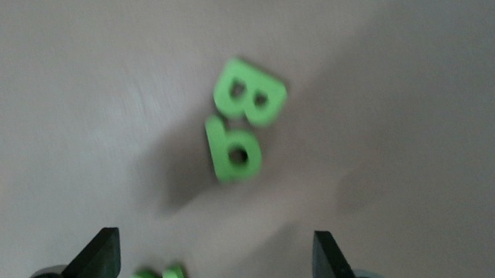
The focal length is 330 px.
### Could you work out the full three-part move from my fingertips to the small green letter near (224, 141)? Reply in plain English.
Measured from the fingertips in the gripper frame, the small green letter near (224, 141) lies 4 millimetres to the right, 52 millimetres up and 3 millimetres forward.

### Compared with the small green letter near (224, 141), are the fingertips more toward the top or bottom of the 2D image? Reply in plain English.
The fingertips are closer to the bottom edge than the small green letter near (224, 141).

